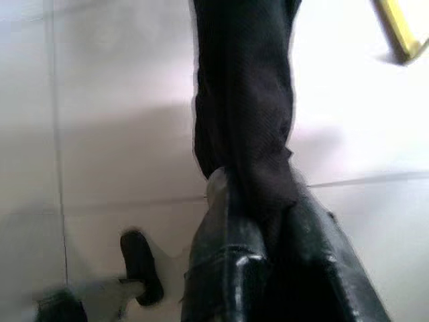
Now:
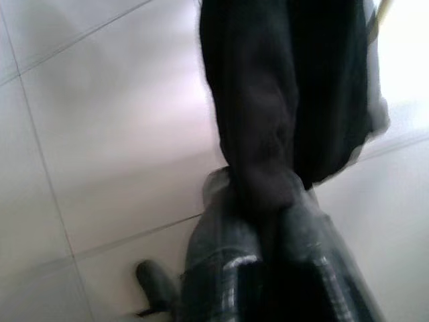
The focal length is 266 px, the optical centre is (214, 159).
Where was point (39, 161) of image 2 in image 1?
[50, 107]
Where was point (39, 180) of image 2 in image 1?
[45, 125]
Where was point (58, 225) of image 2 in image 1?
[53, 173]
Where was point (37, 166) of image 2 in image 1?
[47, 111]
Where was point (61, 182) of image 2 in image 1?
[67, 133]
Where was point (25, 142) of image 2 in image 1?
[41, 85]
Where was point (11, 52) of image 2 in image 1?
out of view
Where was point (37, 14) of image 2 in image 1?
out of view
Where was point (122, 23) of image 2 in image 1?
out of view
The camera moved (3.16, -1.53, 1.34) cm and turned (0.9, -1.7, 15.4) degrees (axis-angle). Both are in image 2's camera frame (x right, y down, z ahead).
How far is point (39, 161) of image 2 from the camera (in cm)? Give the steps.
Same point in image 1: (50, 107)
Lens distortion: small
Without the rotation = (50, 107) rotated by (-0.9, 1.7, -15.4) degrees = (54, 156)
Disparity in x = 54 - 39 = 15 px
Pixels from centre = 54 - 214 = -160 px
Depth = (focal length * move right - pixels from centre * move ahead) / disparity = (266 * 3.16 - (-160) * 1.34) / 15 = (840.56 - (-214.4)) / 15 = 1054.96 / 15 = 70.3 cm
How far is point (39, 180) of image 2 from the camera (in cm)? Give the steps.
Same point in image 1: (45, 125)
Lens distortion: small
Without the rotation = (45, 125) rotated by (-0.9, 1.7, -15.4) degrees = (54, 174)
Disparity in x = 54 - 39 = 15 px
Pixels from centre = 54 - 214 = -160 px
Depth = (focal length * move right - pixels from centre * move ahead) / disparity = (266 * 3.16 - (-160) * 1.34) / 15 = (840.56 - (-214.4)) / 15 = 1054.96 / 15 = 70.3 cm
